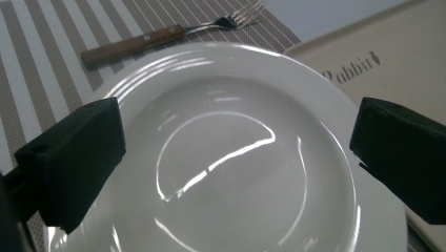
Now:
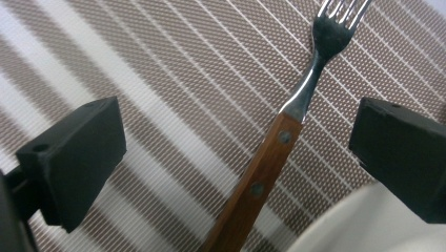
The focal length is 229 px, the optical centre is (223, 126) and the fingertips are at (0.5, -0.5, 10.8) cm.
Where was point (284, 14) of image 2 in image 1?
[208, 12]
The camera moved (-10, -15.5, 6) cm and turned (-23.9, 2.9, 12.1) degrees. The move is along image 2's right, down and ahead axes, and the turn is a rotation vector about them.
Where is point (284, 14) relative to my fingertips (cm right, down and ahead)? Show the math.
Same point in image 1: (208, 12)
Lens distortion: small
Corrected for the turn = (208, 12) rotated by (23.9, -2.9, -12.1) degrees = (142, -141)
Shift in y = -141 - 14 = -155 px
Pixels from centre = -141 - 126 = -267 px
Depth = (focal length * move down - pixels from centre * move ahead) / shift = (229 * (-15.5) - (-267) * 6) / (-155) = (-3549.5 - (-1602)) / (-155) = -1947.5 / (-155) = 12.6 cm
Right of the camera = (x - centre x) * depth / focal length = (284 - 223) * 12.6 / 229 = 3.4 cm
Down from the camera = (y - centre y) * depth / focal length = (14 - 126) * 12.6 / 229 = -6.2 cm
Offset = (right, down, depth) - fingertips = (3.4, -6.2, 12.6) - (0.5, -0.5, 10.8) = (2.9, -5.7, 1.8) cm
Between the fingers? no
